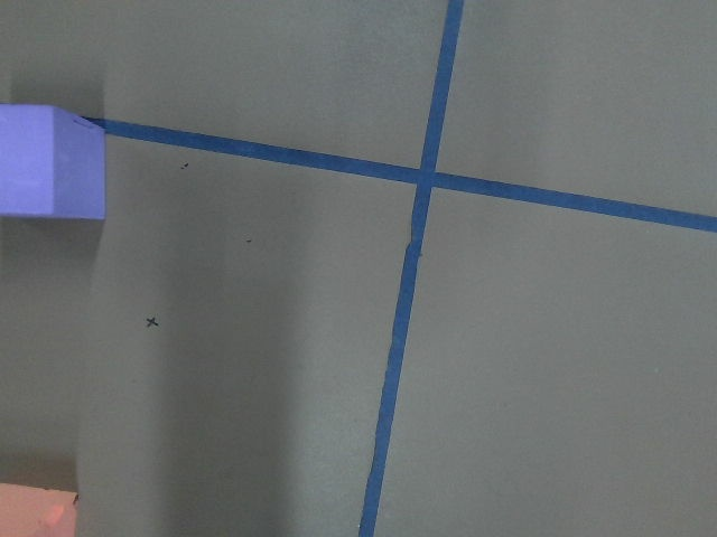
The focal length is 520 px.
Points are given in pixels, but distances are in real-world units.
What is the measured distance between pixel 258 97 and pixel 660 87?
26.4cm

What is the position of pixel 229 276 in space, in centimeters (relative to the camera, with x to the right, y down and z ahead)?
(-8.7, 0.7, 34.3)

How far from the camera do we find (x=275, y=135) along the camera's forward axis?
339 millimetres

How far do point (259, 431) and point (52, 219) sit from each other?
7.70 inches

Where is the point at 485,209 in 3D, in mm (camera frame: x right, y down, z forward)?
(83, -38, 343)

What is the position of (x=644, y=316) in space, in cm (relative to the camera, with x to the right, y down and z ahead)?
(19.1, 3.3, 34.8)

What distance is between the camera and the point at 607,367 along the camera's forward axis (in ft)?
1.145

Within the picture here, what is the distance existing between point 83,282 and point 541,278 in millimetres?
304

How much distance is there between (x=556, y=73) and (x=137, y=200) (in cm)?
28.7

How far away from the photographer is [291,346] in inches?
13.60

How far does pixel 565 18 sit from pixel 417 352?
24.0 centimetres

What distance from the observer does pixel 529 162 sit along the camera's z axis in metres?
0.342

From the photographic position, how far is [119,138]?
0.338 meters

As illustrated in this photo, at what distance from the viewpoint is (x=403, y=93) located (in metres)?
0.338

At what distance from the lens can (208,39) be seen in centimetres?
33.5

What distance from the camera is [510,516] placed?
0.353 metres

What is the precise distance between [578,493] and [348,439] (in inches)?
6.36

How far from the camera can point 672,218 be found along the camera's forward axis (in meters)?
0.345
